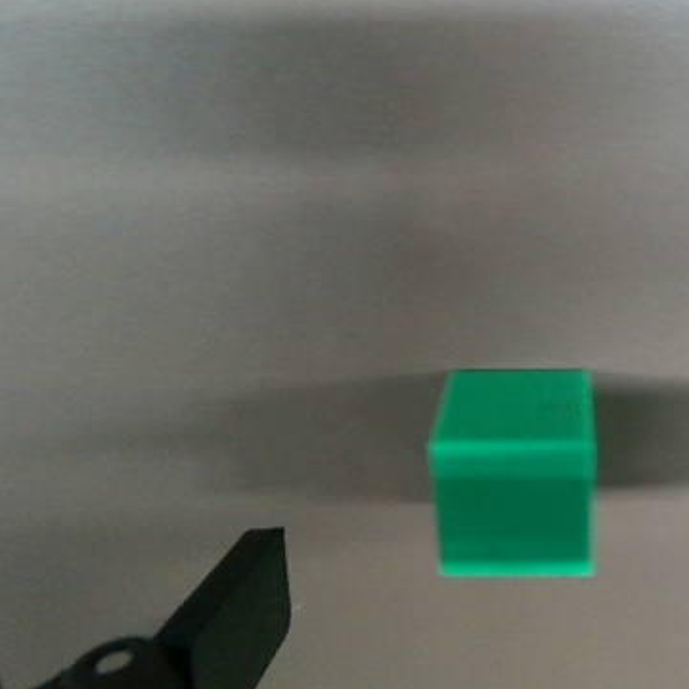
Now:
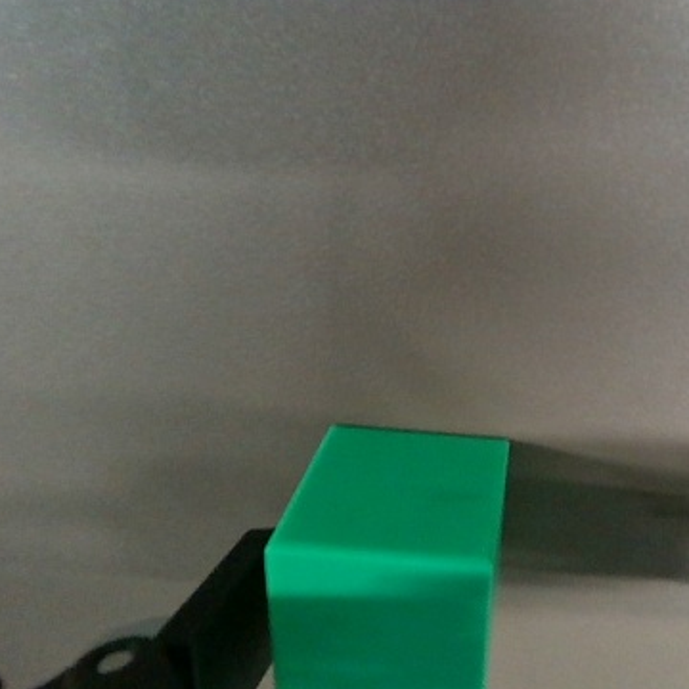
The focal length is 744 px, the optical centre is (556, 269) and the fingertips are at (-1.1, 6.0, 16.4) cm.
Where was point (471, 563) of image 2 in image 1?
[577, 443]
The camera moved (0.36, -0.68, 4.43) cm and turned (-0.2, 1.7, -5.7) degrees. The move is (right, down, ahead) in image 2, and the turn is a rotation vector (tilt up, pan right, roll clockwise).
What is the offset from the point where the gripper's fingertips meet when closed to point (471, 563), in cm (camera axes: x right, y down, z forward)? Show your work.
Same point in image 1: (577, 443)
Lens distortion: small
Without the rotation = (577, 443) rotated by (0.2, -1.7, 5.7) degrees = (538, 440)
Shift in y = 440 − 563 = -123 px
Pixels from centre = 440 − 269 = 171 px
Depth = (focal length × move down − pixels from centre × move ahead) ÷ shift = (744 × (-0.68) − 171 × 4.43) ÷ (-123) = (-505.92 − 757.53) ÷ (-123) = -1263.45 ÷ (-123) = 10.3 cm
Right of the camera = (x − centre x) × depth ÷ focal length = (471 − 556) × 10.3 ÷ 744 = -1.2 cm
Down from the camera = (y − centre y) × depth ÷ focal length = (563 − 269) × 10.3 ÷ 744 = 4.1 cm
Offset = (right, down, depth) − fingertips = (-1.2, 4.1, 10.3) − (-1.1, 6.0, 16.4) = (-0.1, -1.9, -6.1) cm
Between the fingers? no
